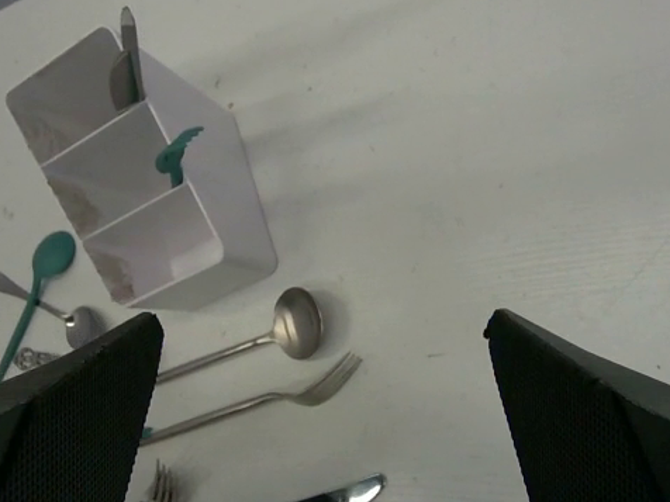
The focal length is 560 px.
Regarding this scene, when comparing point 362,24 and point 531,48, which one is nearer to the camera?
point 531,48

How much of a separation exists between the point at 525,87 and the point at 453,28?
0.225ft

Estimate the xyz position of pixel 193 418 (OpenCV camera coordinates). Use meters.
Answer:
(-0.105, 0.124, 0.411)

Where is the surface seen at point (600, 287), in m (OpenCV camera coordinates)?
(0.153, 0.021, 0.319)

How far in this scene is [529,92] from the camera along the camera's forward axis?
0.353 m

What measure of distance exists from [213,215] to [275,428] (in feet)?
0.512

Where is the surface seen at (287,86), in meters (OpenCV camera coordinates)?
(-0.037, -0.128, 0.427)

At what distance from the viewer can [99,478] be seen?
10.7cm

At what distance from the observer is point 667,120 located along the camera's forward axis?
31.9cm

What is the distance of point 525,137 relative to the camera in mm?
350

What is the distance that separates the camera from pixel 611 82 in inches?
13.16

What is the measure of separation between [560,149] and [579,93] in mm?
37

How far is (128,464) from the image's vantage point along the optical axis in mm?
123

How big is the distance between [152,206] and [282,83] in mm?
152

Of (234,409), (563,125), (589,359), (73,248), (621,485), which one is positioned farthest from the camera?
(73,248)

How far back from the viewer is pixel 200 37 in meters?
0.472

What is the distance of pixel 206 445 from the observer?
0.407 metres

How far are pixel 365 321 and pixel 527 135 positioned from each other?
0.159m

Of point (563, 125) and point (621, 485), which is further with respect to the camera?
point (563, 125)

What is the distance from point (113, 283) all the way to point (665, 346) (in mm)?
338

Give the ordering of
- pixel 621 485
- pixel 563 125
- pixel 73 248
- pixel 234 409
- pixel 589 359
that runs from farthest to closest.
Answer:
pixel 73 248 > pixel 234 409 > pixel 563 125 > pixel 589 359 > pixel 621 485

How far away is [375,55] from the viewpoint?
40.2cm

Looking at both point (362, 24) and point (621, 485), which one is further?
point (362, 24)
